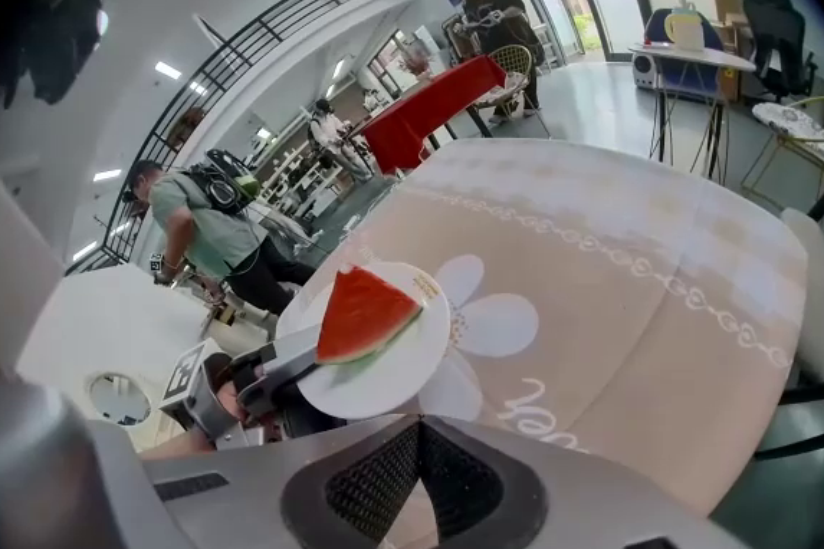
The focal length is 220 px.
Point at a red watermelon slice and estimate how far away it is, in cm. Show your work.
Location: (365, 312)
Opposite edges: (358, 359), (382, 280)
Apparent size = √((382 - 358)² + (359 - 280)²) = 83 px
True size ≈ 6.1 cm
Distance from the camera = focal length · true size / apparent size = 220 · 6.1 / 83 = 16.2 cm
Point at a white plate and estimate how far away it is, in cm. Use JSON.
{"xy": [371, 385], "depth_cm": 15.4}
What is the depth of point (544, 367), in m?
0.144
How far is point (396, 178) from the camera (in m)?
2.512
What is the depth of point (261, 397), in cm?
14.8
